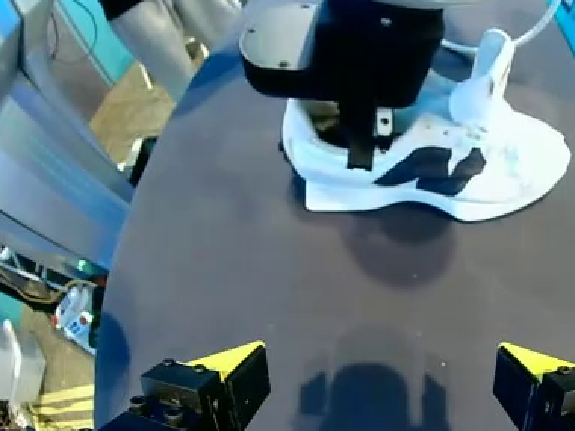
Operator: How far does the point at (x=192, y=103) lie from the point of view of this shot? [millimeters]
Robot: 454 mm.
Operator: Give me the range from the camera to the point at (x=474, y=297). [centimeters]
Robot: 24.5 cm.
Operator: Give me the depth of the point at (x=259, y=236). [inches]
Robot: 13.0 in.
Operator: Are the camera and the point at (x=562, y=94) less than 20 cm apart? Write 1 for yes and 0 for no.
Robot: 0
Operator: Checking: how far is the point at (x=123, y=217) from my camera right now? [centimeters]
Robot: 71.9 cm.
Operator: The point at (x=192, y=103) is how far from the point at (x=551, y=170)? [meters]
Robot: 0.475 m.
